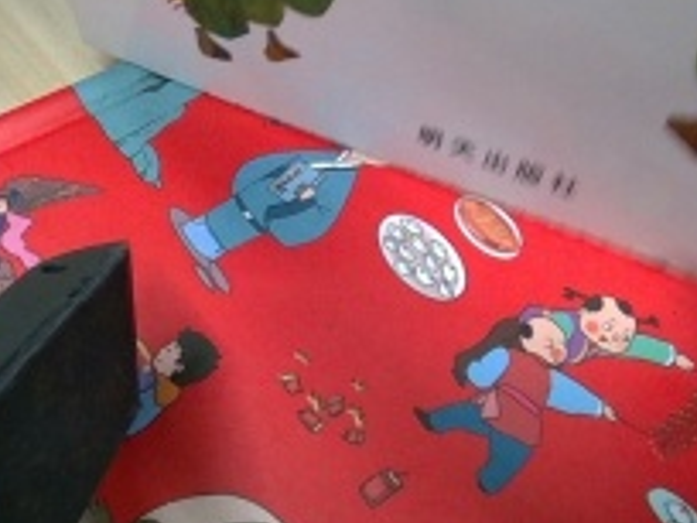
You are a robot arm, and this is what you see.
* **the spot at pixel (244, 217) depth (centimetres):** 12
* **camera-to-spot at pixel (312, 384) distance (centimetres):** 10
* **the spot at pixel (585, 483) distance from lens (centimetres):** 10
* **the spot at pixel (377, 278) distance to camera (centimetres):** 11
* **farthest of the spot at pixel (589, 117) and the spot at pixel (111, 169):** spot at pixel (111, 169)
* **depth reading for the spot at pixel (295, 254) (centimetres):** 12
